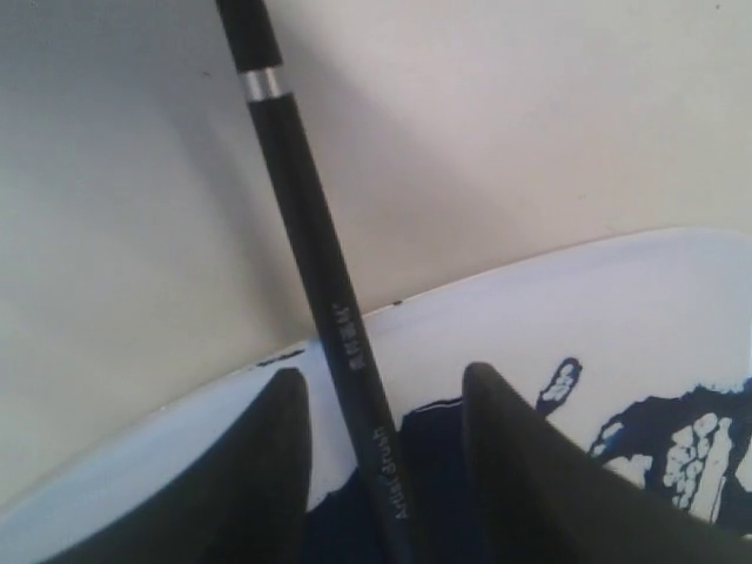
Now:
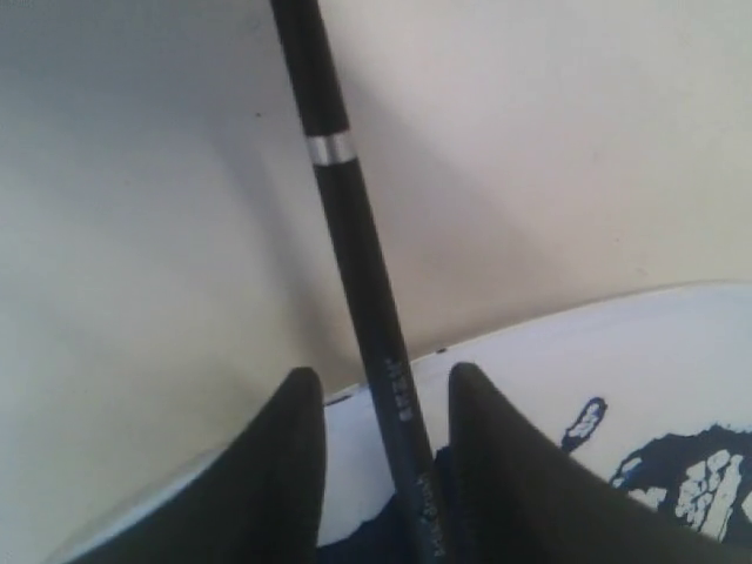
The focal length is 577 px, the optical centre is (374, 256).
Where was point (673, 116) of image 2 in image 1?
[630, 73]
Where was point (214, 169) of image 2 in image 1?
[160, 129]
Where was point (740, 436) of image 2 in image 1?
[727, 397]
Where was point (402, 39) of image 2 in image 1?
out of view
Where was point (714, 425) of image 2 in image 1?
[698, 387]
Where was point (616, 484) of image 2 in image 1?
[597, 452]
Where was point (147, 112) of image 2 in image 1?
[90, 72]
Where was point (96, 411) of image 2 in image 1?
[49, 375]
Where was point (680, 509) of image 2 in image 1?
[669, 478]
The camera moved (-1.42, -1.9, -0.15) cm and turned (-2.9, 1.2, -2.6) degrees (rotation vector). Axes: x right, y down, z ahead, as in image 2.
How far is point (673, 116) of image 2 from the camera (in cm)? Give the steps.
In image 1: (630, 73)
Lens distortion: small
Corrected for the turn = (630, 73) rotated by (2.9, -1.2, 2.6) degrees = (629, 54)
Shift in y = 54 - 116 = -62 px
Pixels from centre = 54 - 256 = -202 px
Depth = (focal length * move down - pixels from centre * move ahead) / shift = (577 * (-1.9) - (-202) * (-0.15)) / (-62) = (-1096.3 - 30.3) / (-62) = -1126.6 / (-62) = 18.2 cm
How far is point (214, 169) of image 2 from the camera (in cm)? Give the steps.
In image 1: (160, 129)
Lens distortion: small
Corrected for the turn = (160, 129) rotated by (2.9, -1.2, 2.6) degrees = (150, 87)
Shift in y = 87 - 169 = -82 px
Pixels from centre = 87 - 256 = -169 px
Depth = (focal length * move down - pixels from centre * move ahead) / shift = (577 * (-1.9) - (-169) * (-0.15)) / (-82) = (-1096.3 - 25.35) / (-82) = -1121.65 / (-82) = 13.7 cm
